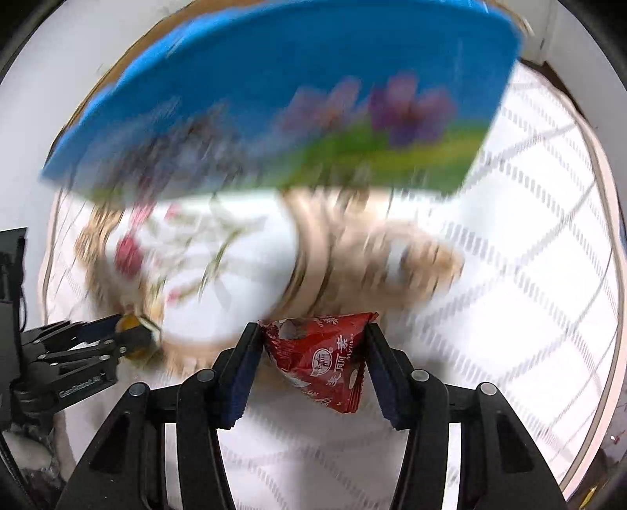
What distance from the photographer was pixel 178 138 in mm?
94

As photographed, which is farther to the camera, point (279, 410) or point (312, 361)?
point (279, 410)

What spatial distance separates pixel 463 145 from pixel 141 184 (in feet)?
0.666

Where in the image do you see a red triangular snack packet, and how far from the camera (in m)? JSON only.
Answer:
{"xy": [325, 360], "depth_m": 0.102}

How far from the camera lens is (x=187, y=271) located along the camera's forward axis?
15.7 centimetres

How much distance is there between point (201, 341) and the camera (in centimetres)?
14.9

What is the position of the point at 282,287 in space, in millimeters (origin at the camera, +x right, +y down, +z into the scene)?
(-17, 12, 137)

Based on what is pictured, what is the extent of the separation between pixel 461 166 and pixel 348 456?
179 millimetres

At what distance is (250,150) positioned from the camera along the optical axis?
107 mm

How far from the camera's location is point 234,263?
0.147 metres

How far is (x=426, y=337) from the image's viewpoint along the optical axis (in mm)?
115

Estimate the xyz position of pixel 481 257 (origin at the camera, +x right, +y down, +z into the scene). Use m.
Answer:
(0.092, -0.005, 0.107)

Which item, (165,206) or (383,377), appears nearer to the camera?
(383,377)

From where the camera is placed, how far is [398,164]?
10.5 centimetres

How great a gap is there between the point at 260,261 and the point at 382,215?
0.248 feet

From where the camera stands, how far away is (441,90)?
0.056 m

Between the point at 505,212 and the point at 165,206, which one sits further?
the point at 165,206

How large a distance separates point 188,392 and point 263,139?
106 millimetres
